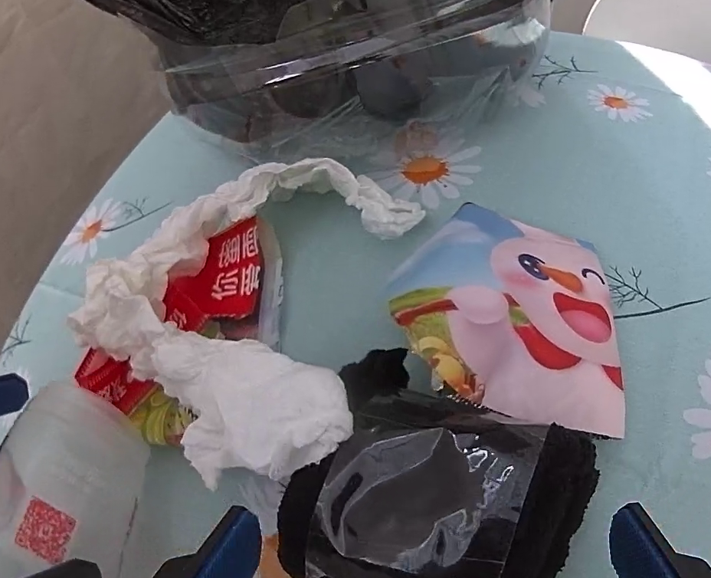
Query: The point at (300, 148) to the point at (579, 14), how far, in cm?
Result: Approximately 32.6 centimeters
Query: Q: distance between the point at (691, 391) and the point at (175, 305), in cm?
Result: Approximately 20.8 centimeters
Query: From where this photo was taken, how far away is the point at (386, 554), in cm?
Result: Approximately 9.6 centimeters
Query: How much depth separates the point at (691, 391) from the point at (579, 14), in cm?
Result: Approximately 22.6 centimeters
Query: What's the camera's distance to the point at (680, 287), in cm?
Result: Approximately 16.2 centimeters
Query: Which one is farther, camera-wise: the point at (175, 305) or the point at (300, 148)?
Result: The point at (300, 148)
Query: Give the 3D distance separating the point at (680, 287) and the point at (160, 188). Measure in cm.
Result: Approximately 31.8 centimeters
